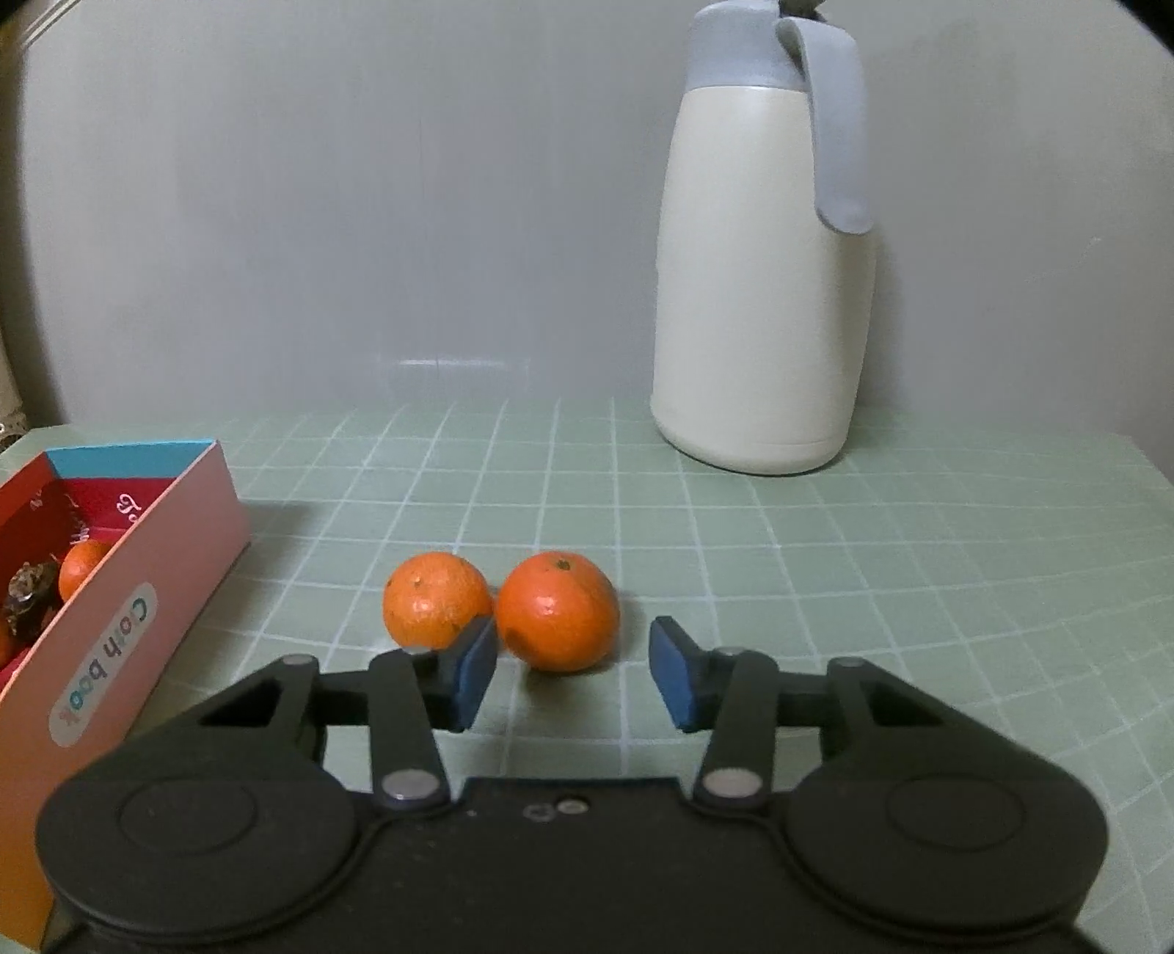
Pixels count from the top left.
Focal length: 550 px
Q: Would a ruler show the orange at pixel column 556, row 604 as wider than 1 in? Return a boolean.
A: true
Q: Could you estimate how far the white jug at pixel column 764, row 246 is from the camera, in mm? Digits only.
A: 229
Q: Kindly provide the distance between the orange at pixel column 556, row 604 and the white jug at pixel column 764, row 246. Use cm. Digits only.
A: 19.0
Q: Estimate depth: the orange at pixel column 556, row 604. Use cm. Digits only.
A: 17.0
